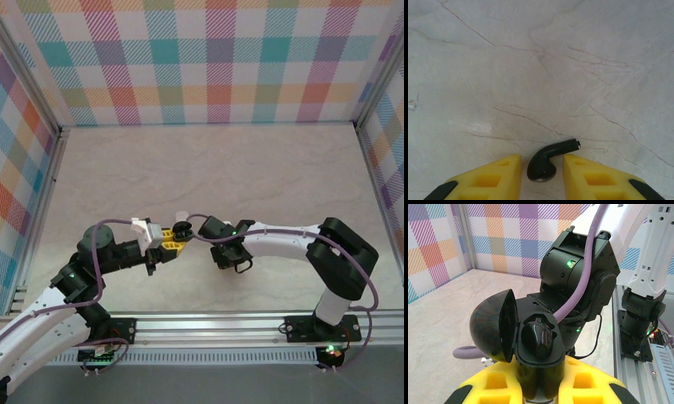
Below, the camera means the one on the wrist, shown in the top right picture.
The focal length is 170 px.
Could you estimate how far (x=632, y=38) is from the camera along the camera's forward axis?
81 mm

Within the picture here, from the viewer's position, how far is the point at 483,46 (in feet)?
0.266

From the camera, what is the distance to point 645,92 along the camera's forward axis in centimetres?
8.6

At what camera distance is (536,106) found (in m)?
0.088

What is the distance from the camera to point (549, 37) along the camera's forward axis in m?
0.081

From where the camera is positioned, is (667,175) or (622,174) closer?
(622,174)

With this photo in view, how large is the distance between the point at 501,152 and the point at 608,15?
8.9cm

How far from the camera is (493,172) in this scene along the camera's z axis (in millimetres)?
70

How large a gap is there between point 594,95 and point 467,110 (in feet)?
0.222

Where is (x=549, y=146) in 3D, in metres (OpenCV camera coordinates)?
(0.004, 0.026, 0.091)

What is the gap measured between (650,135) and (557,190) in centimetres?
6.1

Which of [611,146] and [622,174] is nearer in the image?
[622,174]

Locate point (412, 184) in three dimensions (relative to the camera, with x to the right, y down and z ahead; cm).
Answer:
(-7.7, 5.0, 9.8)

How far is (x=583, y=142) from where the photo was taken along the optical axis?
0.092m

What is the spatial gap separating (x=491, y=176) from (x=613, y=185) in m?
0.049

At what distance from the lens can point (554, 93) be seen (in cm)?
8.6

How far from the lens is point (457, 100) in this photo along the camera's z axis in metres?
0.087

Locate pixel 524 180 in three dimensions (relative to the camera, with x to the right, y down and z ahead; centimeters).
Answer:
(-0.9, 4.7, 9.8)

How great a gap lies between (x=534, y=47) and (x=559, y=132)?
0.151ft

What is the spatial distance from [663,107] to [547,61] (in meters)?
0.066

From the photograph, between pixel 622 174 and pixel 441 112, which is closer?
pixel 622 174
